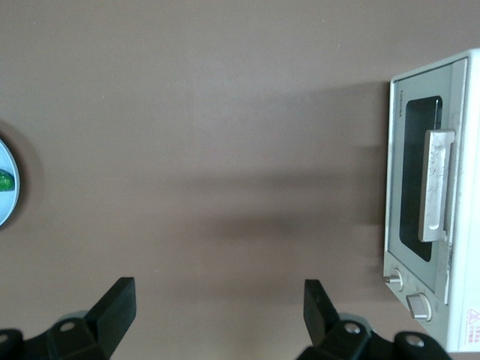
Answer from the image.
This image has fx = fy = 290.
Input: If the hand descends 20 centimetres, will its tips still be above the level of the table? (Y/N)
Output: Y
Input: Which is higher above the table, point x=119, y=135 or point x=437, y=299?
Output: Point x=437, y=299
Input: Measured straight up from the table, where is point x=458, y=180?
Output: 20.4 centimetres
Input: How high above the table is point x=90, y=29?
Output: 0.0 centimetres
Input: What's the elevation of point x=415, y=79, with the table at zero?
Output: 9.6 centimetres
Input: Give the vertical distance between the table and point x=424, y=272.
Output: 14.8 centimetres
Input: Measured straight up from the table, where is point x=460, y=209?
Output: 20.8 centimetres
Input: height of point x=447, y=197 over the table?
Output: 19.0 centimetres
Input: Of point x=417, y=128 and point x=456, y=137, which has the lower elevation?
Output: Point x=417, y=128
